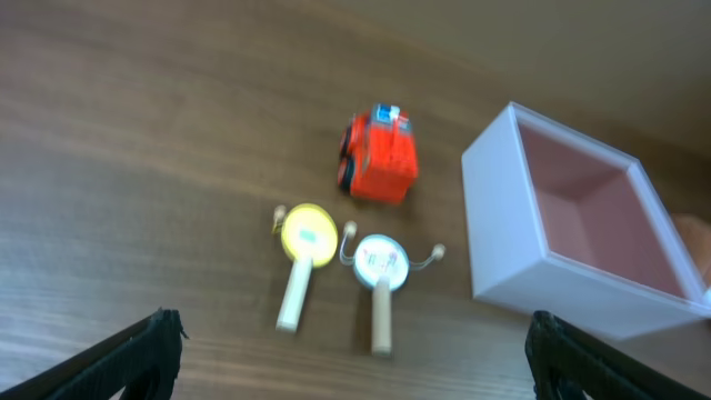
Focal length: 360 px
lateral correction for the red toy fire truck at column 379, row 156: Right
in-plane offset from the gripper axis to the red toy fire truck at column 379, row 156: Right: 20 millimeters, then down: 29 millimeters
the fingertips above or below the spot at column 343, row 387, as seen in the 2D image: Above
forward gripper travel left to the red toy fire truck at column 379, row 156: 222 millimeters
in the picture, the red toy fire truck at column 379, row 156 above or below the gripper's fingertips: Above
